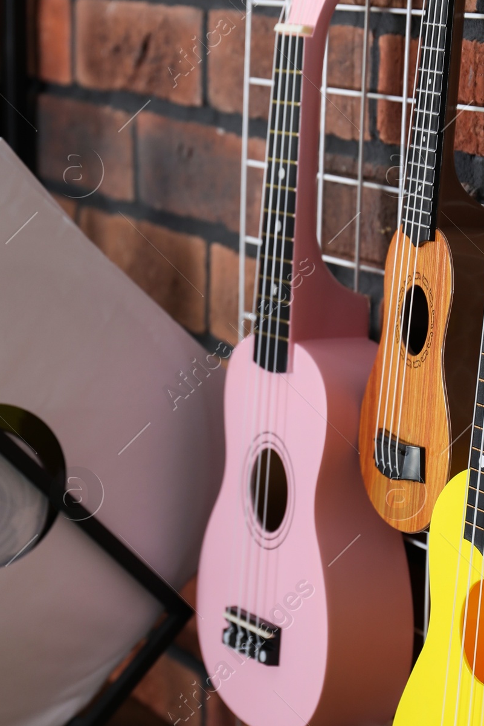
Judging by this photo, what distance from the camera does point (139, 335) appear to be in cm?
108

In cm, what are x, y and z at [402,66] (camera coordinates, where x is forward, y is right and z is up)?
(104, 12, 22)

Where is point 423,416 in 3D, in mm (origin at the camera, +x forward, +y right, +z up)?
(939, 122, -36)

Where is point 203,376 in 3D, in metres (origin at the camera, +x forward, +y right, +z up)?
(1.14, -0.03, -0.01)

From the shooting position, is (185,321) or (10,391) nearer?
(10,391)

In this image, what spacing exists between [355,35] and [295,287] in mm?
219

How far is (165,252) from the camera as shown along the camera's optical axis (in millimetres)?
1392

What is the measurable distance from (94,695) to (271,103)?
1.69ft

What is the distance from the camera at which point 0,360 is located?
1.02m

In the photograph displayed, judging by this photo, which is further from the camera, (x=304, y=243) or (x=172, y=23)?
(x=172, y=23)

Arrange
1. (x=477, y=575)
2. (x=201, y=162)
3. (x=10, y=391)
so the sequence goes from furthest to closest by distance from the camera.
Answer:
(x=201, y=162) → (x=10, y=391) → (x=477, y=575)

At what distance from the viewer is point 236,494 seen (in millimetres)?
1104

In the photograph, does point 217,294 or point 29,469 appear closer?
point 29,469

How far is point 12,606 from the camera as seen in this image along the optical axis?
1058 millimetres

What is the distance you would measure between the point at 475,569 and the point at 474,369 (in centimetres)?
14

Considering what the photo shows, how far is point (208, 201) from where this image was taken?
1.31 meters

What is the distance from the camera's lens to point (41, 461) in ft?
3.67

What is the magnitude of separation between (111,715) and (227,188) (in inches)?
18.9

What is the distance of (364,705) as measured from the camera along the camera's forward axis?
3.46ft

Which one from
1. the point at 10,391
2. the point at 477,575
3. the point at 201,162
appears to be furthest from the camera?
the point at 201,162

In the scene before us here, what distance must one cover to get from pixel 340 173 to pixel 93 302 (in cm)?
24

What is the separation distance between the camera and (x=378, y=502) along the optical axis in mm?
992

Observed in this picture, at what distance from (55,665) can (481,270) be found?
1.50 ft
